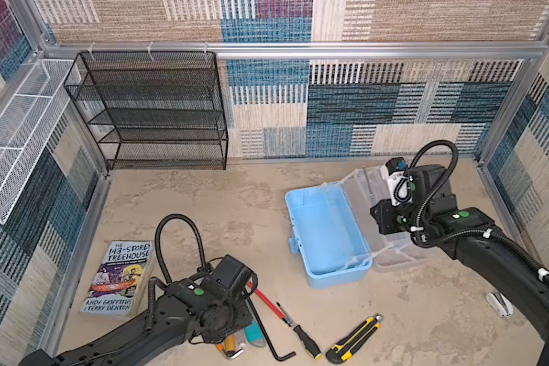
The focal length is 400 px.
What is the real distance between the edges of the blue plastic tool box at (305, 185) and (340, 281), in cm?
28.2
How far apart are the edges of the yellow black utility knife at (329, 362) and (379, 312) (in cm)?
16.4
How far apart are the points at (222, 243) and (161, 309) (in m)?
0.49
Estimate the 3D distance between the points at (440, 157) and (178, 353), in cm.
96.3
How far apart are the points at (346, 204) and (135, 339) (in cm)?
66.2
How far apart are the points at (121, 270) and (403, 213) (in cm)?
67.3
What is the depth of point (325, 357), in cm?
85.3
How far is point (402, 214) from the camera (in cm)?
75.0
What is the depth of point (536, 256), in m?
1.04
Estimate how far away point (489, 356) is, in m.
0.86
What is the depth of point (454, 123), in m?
1.18
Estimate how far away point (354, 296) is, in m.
0.94
